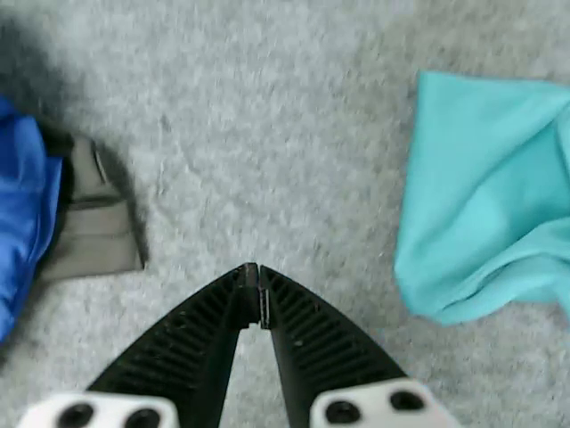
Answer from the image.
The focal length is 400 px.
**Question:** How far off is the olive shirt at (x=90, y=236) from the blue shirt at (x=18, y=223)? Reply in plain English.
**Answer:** The real-world distance between the blue shirt at (x=18, y=223) and the olive shirt at (x=90, y=236) is approximately 3.7 cm.

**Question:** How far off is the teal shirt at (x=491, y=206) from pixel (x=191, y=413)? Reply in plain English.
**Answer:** The real-world distance between pixel (x=191, y=413) and the teal shirt at (x=491, y=206) is approximately 20.9 cm.

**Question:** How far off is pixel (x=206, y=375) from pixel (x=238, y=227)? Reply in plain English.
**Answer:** The real-world distance between pixel (x=238, y=227) and pixel (x=206, y=375) is approximately 15.3 cm.

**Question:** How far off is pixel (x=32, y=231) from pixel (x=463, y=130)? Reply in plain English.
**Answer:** The real-world distance between pixel (x=463, y=130) and pixel (x=32, y=231) is approximately 22.7 cm.

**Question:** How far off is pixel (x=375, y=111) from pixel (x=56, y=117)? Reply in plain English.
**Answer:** The real-world distance between pixel (x=56, y=117) and pixel (x=375, y=111) is approximately 17.4 cm.

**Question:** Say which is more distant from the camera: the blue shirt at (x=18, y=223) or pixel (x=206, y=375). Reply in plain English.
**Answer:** Seen from the camera, of the blue shirt at (x=18, y=223) and pixel (x=206, y=375) the further one is the blue shirt at (x=18, y=223).

